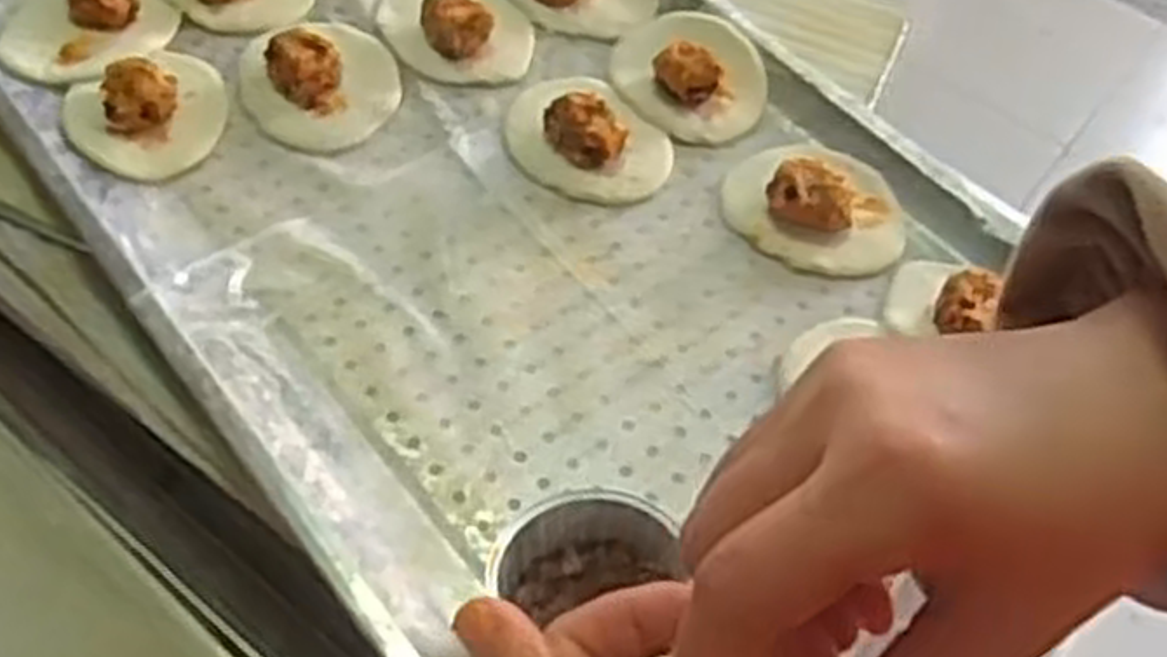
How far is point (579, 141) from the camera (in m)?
0.716
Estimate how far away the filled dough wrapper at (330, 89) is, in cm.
74.8
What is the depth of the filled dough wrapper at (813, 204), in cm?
71.2
